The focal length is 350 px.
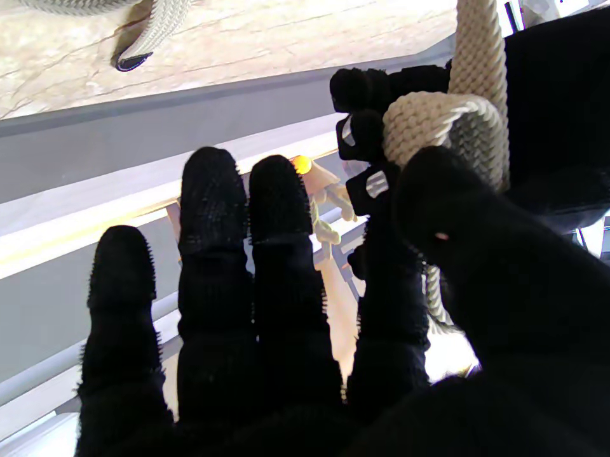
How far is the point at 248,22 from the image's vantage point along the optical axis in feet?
1.178

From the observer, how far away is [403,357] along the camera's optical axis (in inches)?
4.31

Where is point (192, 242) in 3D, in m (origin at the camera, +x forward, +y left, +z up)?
(0.094, 0.031, -0.004)

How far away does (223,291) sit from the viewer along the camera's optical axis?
92 mm

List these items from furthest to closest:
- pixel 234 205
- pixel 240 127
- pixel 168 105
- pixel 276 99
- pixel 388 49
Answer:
pixel 388 49 → pixel 276 99 → pixel 240 127 → pixel 168 105 → pixel 234 205

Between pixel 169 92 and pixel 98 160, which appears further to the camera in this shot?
pixel 169 92

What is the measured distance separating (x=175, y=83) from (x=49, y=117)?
0.489 feet

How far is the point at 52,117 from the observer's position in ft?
1.198

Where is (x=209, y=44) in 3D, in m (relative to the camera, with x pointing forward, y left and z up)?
(0.374, 0.105, 0.202)

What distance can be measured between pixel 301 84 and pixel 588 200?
54.7 centimetres

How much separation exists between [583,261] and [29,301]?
16.01 inches

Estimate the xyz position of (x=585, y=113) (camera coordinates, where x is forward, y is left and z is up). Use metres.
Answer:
(0.142, -0.110, 0.045)

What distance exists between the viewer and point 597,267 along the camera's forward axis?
56mm

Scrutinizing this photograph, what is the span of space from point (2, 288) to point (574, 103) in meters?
0.435

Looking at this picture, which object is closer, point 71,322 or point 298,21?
point 71,322

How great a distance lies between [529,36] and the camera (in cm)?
15.5

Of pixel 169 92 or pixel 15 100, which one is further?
pixel 169 92

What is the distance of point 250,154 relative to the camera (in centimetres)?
50.5

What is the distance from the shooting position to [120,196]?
385 mm

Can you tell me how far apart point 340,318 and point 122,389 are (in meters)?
0.464

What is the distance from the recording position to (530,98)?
15.3 cm

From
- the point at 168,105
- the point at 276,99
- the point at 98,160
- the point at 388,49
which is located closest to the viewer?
the point at 98,160

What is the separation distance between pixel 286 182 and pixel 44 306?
340 millimetres
